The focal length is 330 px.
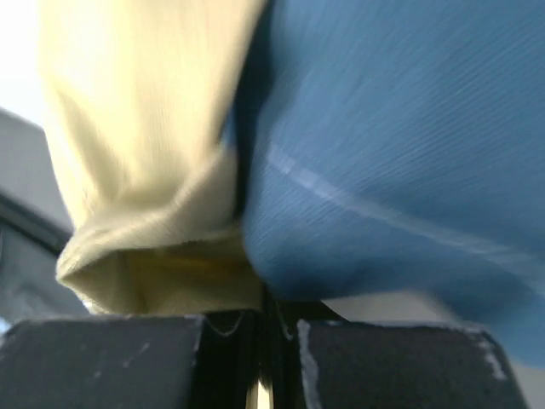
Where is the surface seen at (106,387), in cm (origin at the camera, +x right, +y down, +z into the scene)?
(-1.5, 1.6, 3.0)

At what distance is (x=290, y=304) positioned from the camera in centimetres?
8.4

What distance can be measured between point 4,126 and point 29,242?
11.8 centimetres

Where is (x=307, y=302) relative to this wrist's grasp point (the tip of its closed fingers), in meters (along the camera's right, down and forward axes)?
(0.013, 0.004, -0.063)

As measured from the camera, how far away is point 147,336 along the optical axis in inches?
1.28

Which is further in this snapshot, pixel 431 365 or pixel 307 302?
pixel 307 302

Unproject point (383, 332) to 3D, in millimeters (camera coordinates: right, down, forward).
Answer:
(11, 12, 33)

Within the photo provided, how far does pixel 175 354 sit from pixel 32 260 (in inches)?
15.72

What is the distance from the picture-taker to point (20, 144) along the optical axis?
1.049 ft

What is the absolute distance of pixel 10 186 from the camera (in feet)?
1.11

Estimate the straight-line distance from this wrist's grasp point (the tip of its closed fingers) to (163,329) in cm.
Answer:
11.6

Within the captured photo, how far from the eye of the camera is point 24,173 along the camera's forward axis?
32.8cm

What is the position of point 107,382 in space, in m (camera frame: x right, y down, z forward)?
(-0.015, 0.016, 0.030)

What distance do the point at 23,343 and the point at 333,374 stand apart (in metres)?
0.03

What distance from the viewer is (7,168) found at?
336 millimetres

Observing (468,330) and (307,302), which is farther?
(307,302)

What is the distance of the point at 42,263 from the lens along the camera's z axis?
1.119 feet

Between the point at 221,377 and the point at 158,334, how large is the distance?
0.066 feet

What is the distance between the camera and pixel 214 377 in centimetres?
4.2

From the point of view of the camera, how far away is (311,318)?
75 mm

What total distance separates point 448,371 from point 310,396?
13 mm

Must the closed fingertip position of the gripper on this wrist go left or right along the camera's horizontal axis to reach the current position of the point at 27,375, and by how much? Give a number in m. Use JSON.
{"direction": "left", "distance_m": 0.019}
